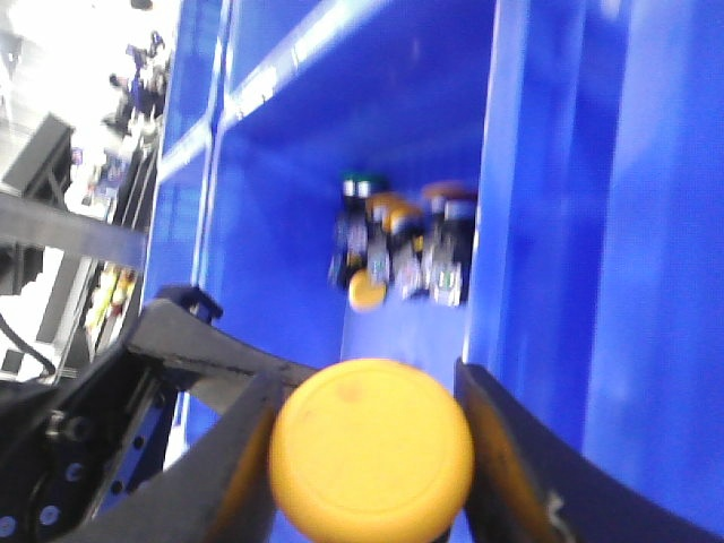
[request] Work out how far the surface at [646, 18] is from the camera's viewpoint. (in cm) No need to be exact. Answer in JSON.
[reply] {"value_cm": 12}
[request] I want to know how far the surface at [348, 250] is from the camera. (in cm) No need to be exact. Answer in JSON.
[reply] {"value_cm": 57}
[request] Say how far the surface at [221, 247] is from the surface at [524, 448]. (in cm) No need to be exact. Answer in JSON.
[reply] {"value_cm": 50}
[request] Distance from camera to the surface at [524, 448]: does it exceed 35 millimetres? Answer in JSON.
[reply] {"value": true}
